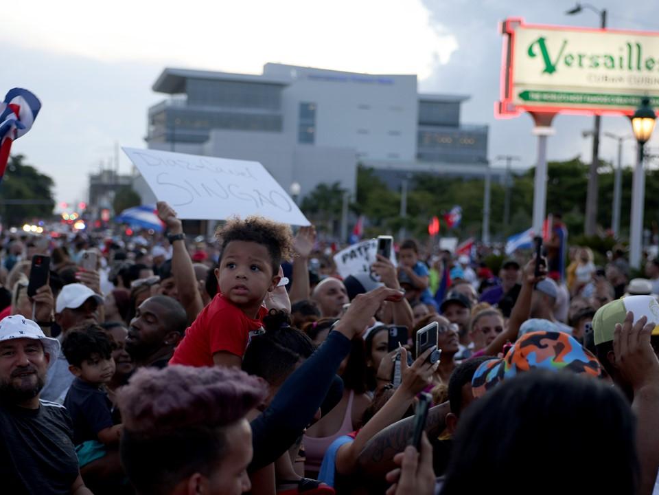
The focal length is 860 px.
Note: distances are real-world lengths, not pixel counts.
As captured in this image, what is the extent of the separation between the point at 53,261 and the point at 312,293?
7.70 meters

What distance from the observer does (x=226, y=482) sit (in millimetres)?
2314

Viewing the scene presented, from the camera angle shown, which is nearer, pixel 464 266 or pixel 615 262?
pixel 615 262

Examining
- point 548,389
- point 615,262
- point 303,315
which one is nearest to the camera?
point 548,389

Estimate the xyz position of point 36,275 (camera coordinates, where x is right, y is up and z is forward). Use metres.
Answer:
(-2.06, -0.20, 6.00)

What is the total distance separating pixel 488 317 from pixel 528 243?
71.9 feet

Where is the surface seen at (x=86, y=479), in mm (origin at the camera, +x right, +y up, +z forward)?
(-1256, -1199, 4429)

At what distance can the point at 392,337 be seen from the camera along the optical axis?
16.0 feet

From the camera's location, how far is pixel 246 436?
7.86ft

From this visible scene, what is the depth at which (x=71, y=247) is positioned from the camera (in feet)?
107

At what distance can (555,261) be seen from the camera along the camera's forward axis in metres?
14.0

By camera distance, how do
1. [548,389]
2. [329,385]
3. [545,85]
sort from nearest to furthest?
[548,389], [329,385], [545,85]

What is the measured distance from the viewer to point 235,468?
2.34 m

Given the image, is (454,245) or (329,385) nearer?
(329,385)

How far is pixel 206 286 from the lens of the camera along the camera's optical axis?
5828 mm

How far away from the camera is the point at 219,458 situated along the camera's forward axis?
7.58 feet

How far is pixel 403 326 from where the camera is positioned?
4798 mm

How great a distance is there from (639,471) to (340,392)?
69.4 inches

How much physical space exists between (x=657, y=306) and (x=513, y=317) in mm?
1985

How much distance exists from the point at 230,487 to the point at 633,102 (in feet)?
99.3

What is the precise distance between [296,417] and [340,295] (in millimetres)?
4860

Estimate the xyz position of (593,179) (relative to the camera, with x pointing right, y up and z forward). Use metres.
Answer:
(9.76, 2.53, 32.17)

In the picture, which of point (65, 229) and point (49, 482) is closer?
point (49, 482)
